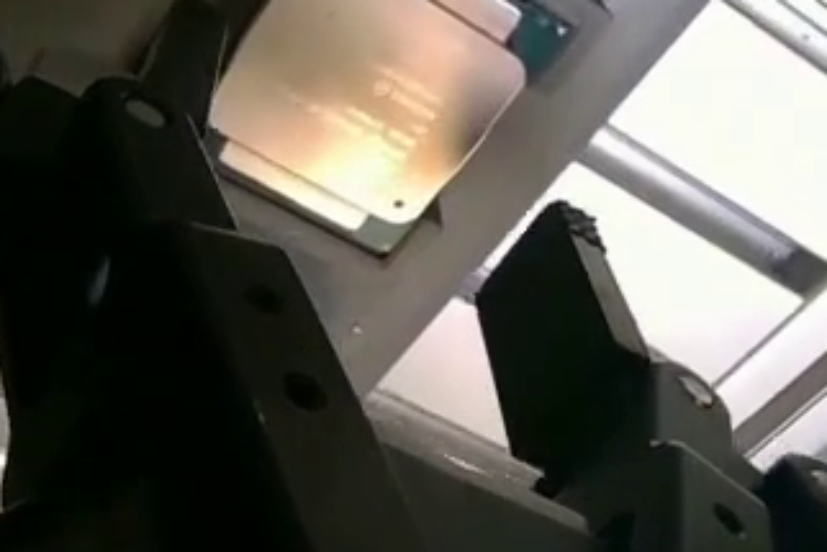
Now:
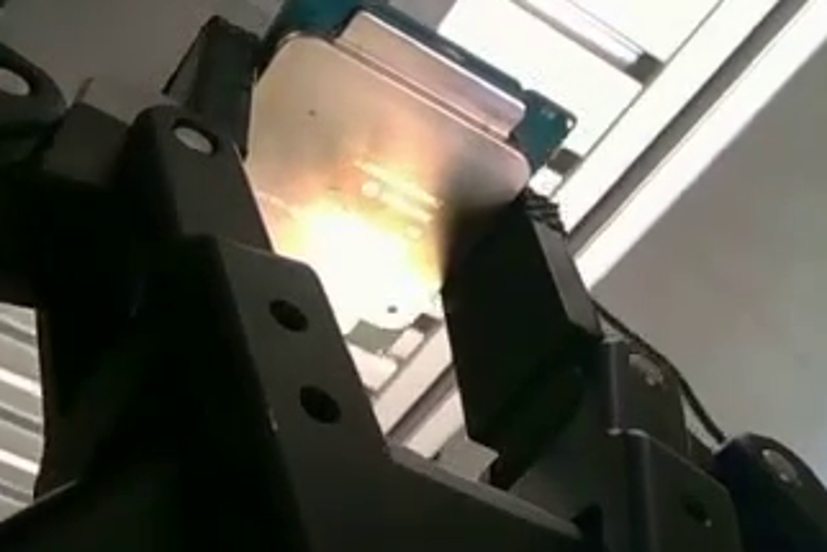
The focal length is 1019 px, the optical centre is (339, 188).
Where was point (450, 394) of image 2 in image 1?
out of view
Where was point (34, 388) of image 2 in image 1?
out of view
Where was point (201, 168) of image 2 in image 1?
on the gripper
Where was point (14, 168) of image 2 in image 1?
on the gripper
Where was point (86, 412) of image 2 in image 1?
on the gripper
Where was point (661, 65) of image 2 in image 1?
out of view
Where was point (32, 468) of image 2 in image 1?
out of view
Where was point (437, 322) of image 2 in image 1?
out of view
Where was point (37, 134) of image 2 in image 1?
on the gripper
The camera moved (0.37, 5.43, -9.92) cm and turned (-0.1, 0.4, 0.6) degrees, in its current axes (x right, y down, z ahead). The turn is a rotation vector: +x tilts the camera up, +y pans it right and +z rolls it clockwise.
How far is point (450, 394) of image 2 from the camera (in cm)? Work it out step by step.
In image 1: out of view, so can't triangulate
Depth ≈ 38.2 cm
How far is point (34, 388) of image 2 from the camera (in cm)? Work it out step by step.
In image 1: out of view, so can't triangulate
Depth ≈ 37.9 cm
